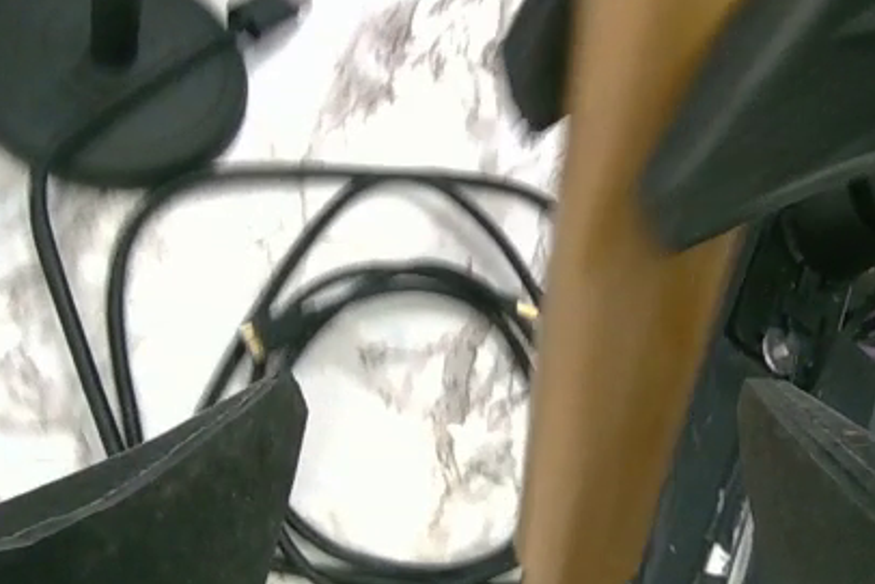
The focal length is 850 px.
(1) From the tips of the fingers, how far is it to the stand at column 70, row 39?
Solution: 299 mm
